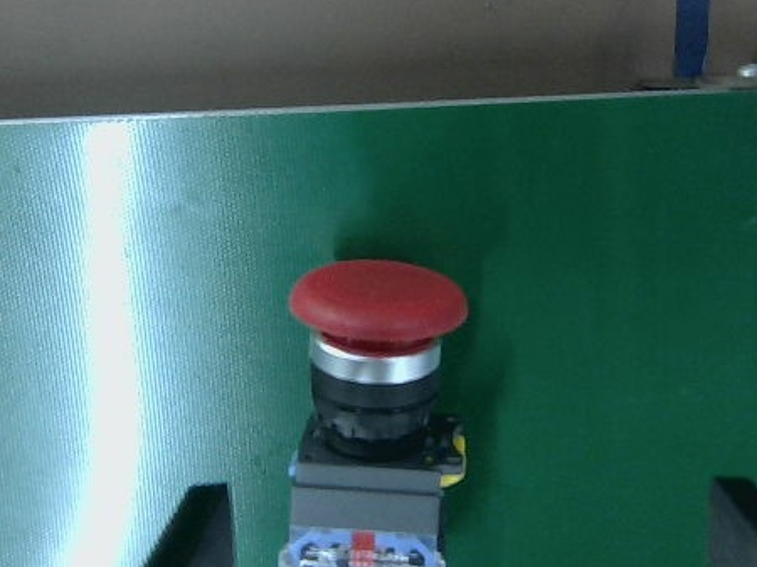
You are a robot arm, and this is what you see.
* **the red button seen at column 375, row 305 alignment move from the tool axis (cm; use signs: + is left and up):** 2, 4
